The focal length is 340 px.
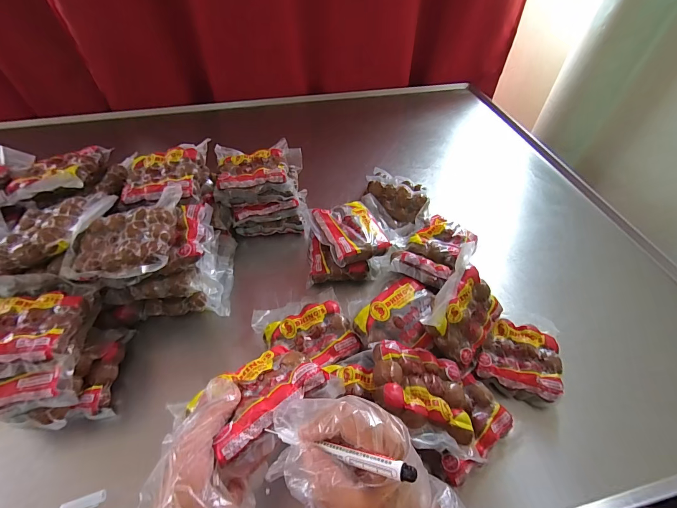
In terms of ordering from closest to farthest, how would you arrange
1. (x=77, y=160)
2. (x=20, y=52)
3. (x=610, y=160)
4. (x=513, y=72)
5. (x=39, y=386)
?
(x=39, y=386) → (x=77, y=160) → (x=20, y=52) → (x=610, y=160) → (x=513, y=72)

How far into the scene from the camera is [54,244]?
425mm

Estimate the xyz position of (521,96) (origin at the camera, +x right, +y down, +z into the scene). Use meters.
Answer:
(0.736, -0.632, 1.350)

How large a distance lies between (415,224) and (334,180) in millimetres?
250

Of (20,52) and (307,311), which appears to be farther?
(20,52)

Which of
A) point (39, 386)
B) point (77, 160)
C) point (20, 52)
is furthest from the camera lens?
point (20, 52)

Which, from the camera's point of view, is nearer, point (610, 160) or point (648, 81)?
point (648, 81)

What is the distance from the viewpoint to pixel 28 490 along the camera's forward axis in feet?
1.34

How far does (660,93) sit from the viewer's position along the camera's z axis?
0.89 m

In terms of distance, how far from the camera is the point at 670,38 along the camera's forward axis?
83.0cm

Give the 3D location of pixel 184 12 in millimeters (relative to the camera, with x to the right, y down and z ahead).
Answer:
(-396, -621, 863)

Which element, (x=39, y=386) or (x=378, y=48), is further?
(x=378, y=48)

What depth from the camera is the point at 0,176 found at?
21.16 inches

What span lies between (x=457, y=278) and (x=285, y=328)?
0.829ft

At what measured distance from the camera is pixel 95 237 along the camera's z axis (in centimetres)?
45.8

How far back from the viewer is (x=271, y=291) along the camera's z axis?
0.57 m

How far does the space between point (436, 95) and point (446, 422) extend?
1043 mm

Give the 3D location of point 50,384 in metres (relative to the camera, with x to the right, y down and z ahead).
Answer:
(-0.324, 0.147, 0.377)

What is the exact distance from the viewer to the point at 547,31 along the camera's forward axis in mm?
1175

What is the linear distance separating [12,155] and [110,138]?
1.695 feet

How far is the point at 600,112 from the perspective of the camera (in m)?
0.98

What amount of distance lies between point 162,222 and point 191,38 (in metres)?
0.71

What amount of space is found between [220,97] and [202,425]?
3.294 ft
